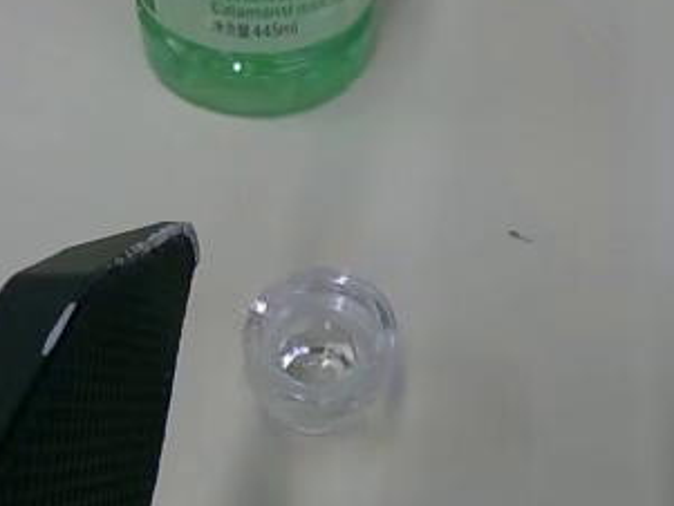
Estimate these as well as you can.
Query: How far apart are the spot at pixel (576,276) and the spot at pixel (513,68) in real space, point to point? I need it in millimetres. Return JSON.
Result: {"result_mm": 70}
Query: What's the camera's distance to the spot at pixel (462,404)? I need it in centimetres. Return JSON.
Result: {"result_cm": 18.5}
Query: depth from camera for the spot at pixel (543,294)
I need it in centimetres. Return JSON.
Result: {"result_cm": 20.2}
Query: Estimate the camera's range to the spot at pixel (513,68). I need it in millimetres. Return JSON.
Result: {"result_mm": 244}
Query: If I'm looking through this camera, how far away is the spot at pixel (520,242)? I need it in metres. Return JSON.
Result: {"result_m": 0.211}
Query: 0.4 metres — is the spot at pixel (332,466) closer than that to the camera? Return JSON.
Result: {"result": true}
